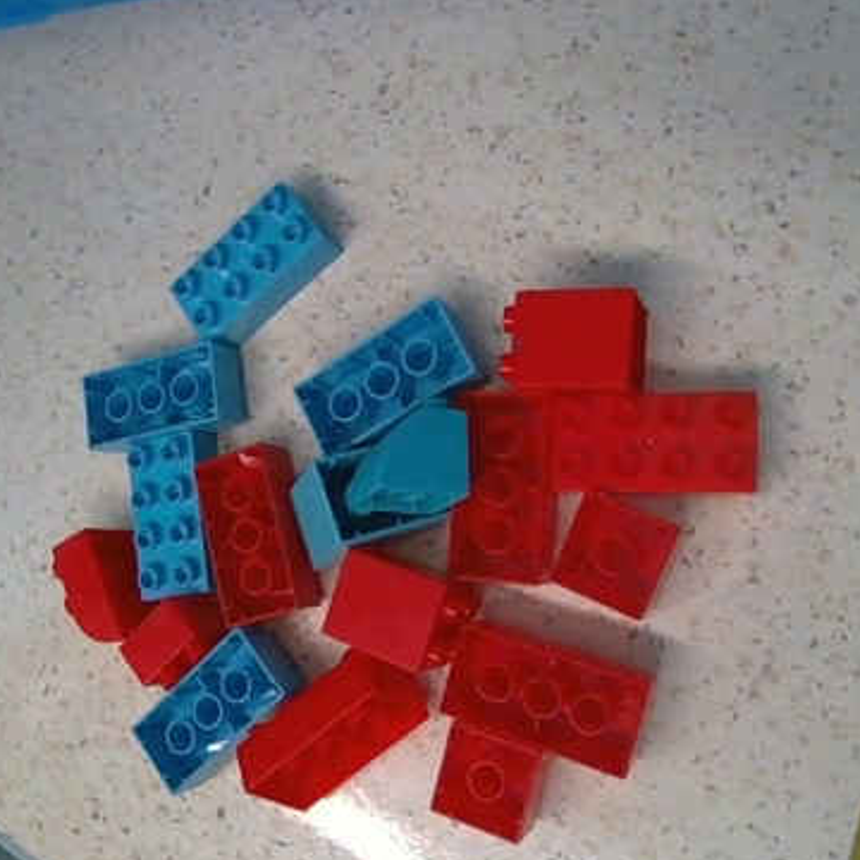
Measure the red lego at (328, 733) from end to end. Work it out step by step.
Actual size ≈ 6.7 cm
Endpoints: (257, 794), (401, 672)
Apparent size = √((401 - 257)² + (794 - 672)²) = 189 px
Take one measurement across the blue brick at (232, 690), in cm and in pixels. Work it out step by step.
Actual size ≈ 6.8 cm
Endpoints: (153, 764), (280, 647)
Apparent size = √((280 - 153)² + (764 - 647)²) = 173 px
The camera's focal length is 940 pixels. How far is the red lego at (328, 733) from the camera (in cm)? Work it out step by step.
Distance from the camera = focal length · actual size / apparent size = 940 · 6.7 / 189 = 33.3 cm
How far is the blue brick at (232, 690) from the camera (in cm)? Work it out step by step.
Distance from the camera = focal length · actual size / apparent size = 940 · 6.8 / 173 = 36.9 cm
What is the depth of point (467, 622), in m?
0.320
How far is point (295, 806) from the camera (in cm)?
34.1
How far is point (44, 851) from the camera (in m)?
0.403
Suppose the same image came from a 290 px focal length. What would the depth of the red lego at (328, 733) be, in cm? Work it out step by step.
Distance from the camera = focal length · actual size / apparent size = 290 · 6.7 / 189 = 10.3 cm
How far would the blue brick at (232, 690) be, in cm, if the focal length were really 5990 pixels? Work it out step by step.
Distance from the camera = focal length · actual size / apparent size = 5990 · 6.8 / 173 = 235.4 cm
